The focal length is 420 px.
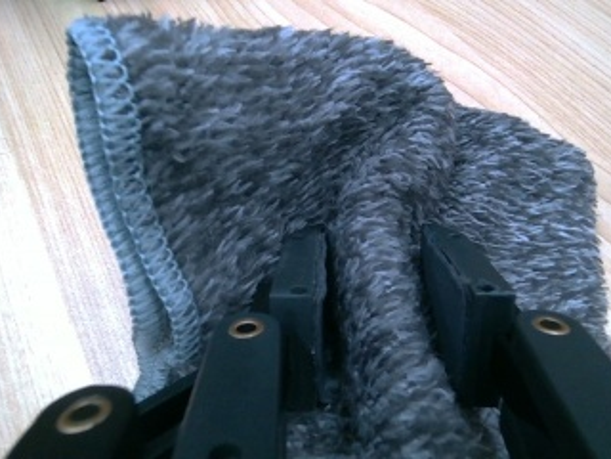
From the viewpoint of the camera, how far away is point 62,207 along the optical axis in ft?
0.46

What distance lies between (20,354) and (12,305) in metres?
0.02

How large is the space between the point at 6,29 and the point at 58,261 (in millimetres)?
119

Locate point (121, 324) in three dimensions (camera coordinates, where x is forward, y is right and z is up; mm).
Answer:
(122, -52, -27)

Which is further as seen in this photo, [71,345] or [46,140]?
[46,140]

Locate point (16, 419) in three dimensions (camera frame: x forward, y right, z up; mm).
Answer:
(111, -73, -48)

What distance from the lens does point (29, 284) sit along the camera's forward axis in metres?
0.13

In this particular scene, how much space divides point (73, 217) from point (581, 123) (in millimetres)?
186

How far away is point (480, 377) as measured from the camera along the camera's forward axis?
0.07 meters

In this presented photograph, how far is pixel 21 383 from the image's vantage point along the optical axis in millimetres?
115

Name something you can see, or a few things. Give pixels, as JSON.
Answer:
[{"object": "cloth", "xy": [316, 144]}]

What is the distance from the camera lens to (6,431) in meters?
0.11

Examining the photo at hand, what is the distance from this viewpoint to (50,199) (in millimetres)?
142

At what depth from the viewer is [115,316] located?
0.403ft

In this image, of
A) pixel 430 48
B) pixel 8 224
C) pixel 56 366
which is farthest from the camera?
pixel 430 48

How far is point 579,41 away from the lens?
0.17m

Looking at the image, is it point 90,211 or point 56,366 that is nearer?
point 56,366

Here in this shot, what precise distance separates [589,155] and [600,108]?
27 mm
